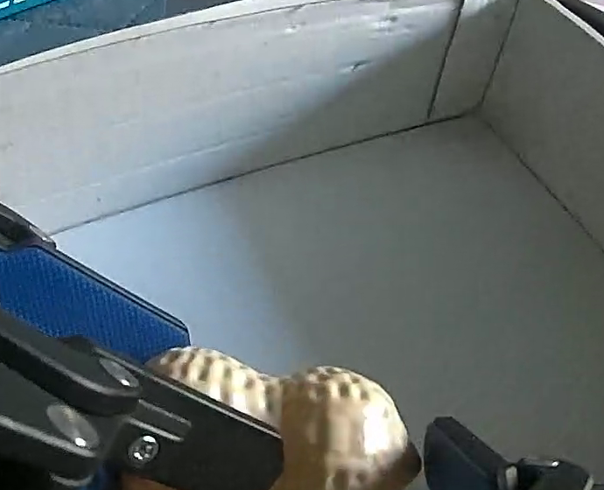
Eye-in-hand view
Give an estimate of the distance between point column 584, row 182 and point column 501, row 391. [centimetres] Digits only. Answer: 9.4
Give the depth of point column 279, row 239 relative to the camera. [centimetres] Digits only. Answer: 22.2
Is point column 224, row 335 located more distant from the camera compared to point column 584, row 182? Return a boolean. Answer: False
What distance is point column 501, row 391 from the camera at? [centimetres] Digits only. Answer: 19.2
Using depth, how far is point column 224, row 335 from point column 73, row 451? [centimetres] Digits only. Answer: 12.7
